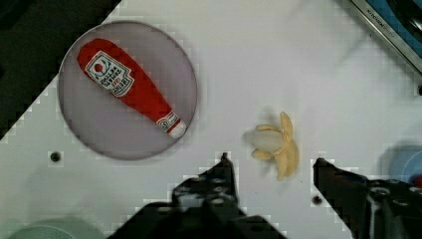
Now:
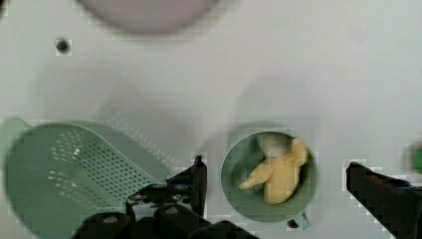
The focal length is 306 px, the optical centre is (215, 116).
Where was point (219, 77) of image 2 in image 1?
out of view
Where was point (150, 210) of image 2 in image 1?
on the gripper
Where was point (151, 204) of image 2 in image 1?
on the gripper
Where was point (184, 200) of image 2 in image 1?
on the gripper
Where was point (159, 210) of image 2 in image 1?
on the gripper
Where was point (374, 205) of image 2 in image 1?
on the gripper
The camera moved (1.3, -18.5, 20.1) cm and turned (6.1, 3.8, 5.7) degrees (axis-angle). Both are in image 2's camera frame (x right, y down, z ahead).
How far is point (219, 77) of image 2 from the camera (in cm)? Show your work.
Same point in image 1: out of view, so can't triangulate
Depth: about 38.4 cm
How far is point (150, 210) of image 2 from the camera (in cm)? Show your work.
Same point in image 1: it moves with the camera, so can't triangulate
Depth: about 10.5 cm
